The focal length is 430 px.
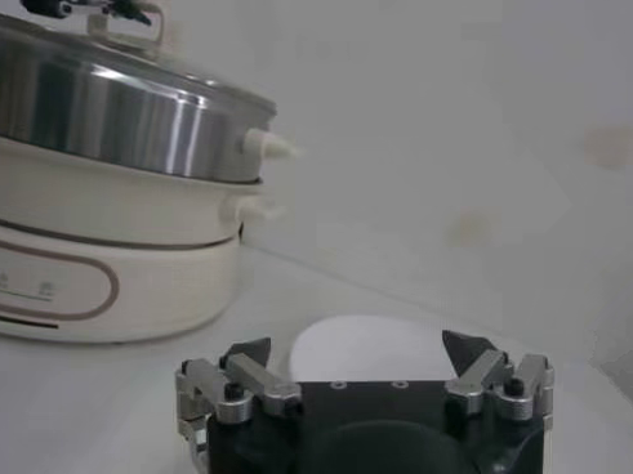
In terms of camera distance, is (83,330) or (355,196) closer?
(83,330)

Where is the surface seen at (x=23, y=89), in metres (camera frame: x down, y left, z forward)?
(-0.094, 0.187, 0.282)

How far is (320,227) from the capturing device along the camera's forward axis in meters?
0.72

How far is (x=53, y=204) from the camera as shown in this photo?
304mm

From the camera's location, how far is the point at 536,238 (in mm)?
637

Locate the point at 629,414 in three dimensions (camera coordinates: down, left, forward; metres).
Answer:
(0.221, -0.391, 0.500)

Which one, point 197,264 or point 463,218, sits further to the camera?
point 463,218

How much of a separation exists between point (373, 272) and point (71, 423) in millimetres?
506

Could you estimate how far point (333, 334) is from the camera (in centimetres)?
44.2

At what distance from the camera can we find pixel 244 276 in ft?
1.96

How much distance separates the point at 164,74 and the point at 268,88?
443 mm

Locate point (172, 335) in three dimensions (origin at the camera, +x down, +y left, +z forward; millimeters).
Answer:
(91, 133, 399)

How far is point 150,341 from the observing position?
0.38m

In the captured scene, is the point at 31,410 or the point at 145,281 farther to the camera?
the point at 145,281

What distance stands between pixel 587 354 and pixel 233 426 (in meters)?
0.68

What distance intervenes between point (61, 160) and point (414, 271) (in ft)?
1.73

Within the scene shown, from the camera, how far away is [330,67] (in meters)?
0.69

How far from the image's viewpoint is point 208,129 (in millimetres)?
341

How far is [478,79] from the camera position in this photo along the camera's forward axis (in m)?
0.63

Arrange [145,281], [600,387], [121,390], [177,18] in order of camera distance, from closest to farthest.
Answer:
[121,390], [145,281], [600,387], [177,18]

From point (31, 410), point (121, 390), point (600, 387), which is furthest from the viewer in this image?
point (600, 387)

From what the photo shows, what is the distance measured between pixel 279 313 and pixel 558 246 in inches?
17.34

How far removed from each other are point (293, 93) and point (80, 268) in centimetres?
49.7
